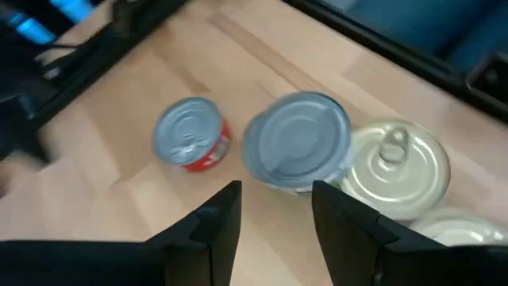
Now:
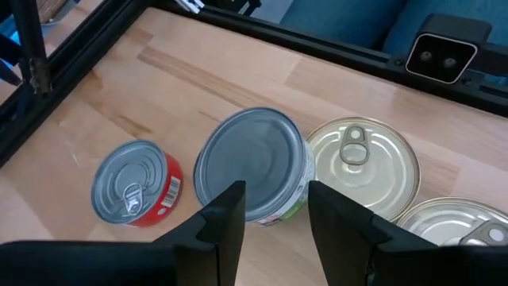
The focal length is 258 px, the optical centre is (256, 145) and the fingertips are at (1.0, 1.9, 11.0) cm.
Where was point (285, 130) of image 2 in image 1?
[336, 119]
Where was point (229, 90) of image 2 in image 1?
[289, 69]
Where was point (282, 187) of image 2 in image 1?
[322, 167]
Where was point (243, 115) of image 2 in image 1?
[299, 97]
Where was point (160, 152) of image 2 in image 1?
[216, 112]
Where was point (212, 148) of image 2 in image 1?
[264, 121]
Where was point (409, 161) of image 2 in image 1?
[442, 172]
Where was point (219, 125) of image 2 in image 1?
[274, 101]
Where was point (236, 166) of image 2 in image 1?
[284, 141]
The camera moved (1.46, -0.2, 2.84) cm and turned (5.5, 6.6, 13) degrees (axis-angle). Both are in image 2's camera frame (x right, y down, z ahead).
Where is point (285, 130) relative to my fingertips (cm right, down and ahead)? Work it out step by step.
In image 1: (336, 119)
Lens distortion: small
With the camera's turn undone = (336, 119) rotated by (-5.5, -6.6, -13) degrees = (299, 131)
Shift in x = 299 − 285 = 14 px
Pixels from centre = 299 − 256 = 43 px
Depth = (focal length × move right − pixels from centre × move ahead) ÷ shift = (258 × 1.46 − 43 × 2.84) ÷ 14 = (376.68 − 122.12) ÷ 14 = 254.56 ÷ 14 = 18.2 cm
Right of the camera = (x − centre x) × depth ÷ focal length = (285 − 256) × 18.2 ÷ 258 = 2.0 cm
Down from the camera = (y − centre y) × depth ÷ focal length = (130 − 145) × 18.2 ÷ 258 = -1.1 cm
From the fingertips = (right, down, depth) − fingertips = (2.0, -1.1, 18.2) − (1.0, 1.9, 11.0) = (1.0, -3.0, 7.2) cm
Would closing now pinch that exact spot? no
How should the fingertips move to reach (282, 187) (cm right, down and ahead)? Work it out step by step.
In image 1: (322, 167)
Lens distortion: small
With the camera's turn undone = (322, 167) rotated by (-5.5, -6.6, -13) degrees = (298, 179)
Shift in x = 298 − 282 = 16 px
Pixels from centre = 298 − 256 = 42 px
Depth = (focal length × move right − pixels from centre × move ahead) ÷ shift = (258 × 1.46 − 42 × 2.84) ÷ 16 = (376.68 − 119.28) ÷ 16 = 257.4 ÷ 16 = 16.1 cm
Right of the camera = (x − centre x) × depth ÷ focal length = (282 − 256) × 16.1 ÷ 258 = 1.6 cm
Down from the camera = (y − centre y) × depth ÷ focal length = (187 − 145) × 16.1 ÷ 258 = 2.6 cm
From the fingertips = (right, down, depth) − fingertips = (1.6, 2.6, 16.1) − (1.0, 1.9, 11.0) = (0.6, 0.7, 5.1) cm
Would closing now pinch that exact spot? no
